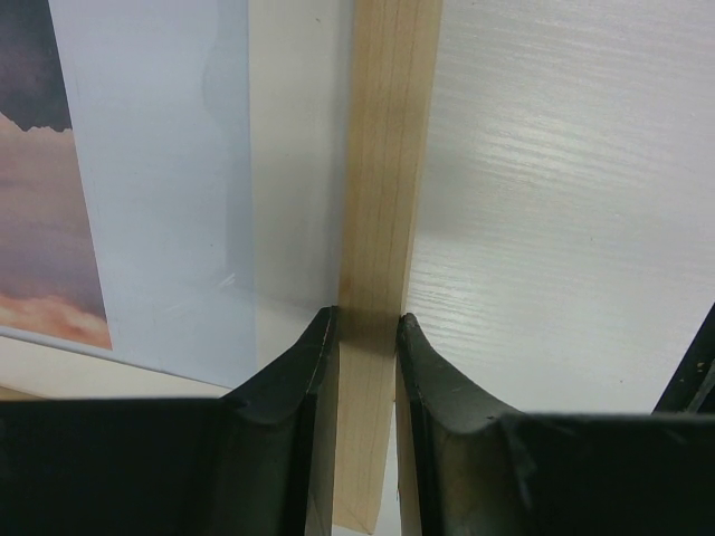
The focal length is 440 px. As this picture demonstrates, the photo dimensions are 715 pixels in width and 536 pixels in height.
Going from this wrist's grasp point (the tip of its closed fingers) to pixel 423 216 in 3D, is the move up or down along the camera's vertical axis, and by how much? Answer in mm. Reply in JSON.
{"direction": "up", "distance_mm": 41}

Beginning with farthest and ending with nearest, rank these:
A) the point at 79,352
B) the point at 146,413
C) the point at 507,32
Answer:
the point at 79,352
the point at 507,32
the point at 146,413

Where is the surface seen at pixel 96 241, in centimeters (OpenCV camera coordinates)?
(-12.8, -1.3, 20.7)

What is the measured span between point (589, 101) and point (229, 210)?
0.148 meters

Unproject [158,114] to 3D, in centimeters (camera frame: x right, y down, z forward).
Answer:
(-8.5, -6.4, 18.0)

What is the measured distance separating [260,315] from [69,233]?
10.0 cm

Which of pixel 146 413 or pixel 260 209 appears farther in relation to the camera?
pixel 260 209

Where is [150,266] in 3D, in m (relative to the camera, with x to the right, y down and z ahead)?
(-0.102, -0.001, 0.209)

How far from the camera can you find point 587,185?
16.6 cm

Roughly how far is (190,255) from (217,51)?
8.9 cm

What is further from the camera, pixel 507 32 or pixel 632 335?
pixel 632 335

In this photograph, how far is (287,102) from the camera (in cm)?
16.9

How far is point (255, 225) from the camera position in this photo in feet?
0.628

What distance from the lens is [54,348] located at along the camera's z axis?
0.238m

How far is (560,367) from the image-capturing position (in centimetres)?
19.8

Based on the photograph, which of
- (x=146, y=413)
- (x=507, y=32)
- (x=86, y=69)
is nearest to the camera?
(x=146, y=413)

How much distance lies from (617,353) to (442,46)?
148 mm

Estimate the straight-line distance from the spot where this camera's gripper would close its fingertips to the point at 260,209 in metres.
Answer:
0.074

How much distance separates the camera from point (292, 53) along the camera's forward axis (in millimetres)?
163

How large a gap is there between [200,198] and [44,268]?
98mm

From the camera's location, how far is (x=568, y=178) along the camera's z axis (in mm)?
166

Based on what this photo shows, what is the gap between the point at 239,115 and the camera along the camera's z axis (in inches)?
6.87

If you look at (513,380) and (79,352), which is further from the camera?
(79,352)

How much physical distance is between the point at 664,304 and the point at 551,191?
6.9 cm

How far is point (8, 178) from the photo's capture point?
0.201 meters

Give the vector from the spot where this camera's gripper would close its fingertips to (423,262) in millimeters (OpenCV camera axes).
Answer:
(25, -22, 38)

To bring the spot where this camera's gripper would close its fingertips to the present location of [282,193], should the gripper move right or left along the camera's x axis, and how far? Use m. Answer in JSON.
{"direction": "left", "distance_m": 0.035}
